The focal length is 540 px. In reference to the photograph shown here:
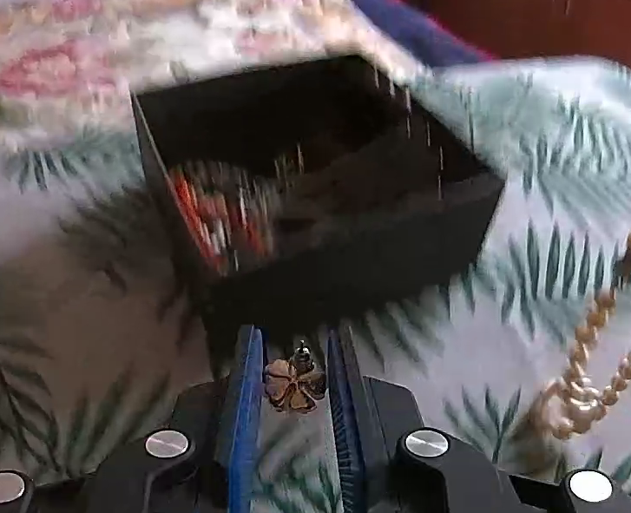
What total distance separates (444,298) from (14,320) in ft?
0.633

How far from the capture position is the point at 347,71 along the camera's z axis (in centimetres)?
27.8

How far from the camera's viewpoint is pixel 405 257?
20.9 centimetres

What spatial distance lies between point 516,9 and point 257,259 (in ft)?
5.361

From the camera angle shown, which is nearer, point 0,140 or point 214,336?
point 214,336

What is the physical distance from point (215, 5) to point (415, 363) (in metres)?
1.203

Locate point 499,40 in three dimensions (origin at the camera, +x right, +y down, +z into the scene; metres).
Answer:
(0.609, -0.694, 1.572)

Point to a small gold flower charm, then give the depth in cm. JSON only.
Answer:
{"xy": [295, 384], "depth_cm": 12.2}

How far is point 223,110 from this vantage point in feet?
0.868

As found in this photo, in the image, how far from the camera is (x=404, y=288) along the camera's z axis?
8.95 inches

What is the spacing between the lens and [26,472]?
164mm

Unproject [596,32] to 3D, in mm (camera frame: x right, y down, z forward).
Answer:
(789, -601, 1239)

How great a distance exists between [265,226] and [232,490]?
0.572 feet

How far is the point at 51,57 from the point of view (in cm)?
97.4

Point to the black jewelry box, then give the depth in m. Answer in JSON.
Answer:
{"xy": [324, 183], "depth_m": 0.252}

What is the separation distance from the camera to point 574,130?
1.132 ft

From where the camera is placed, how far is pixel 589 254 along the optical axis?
26.0cm

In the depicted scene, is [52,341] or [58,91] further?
[58,91]

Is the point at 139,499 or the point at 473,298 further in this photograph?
the point at 473,298
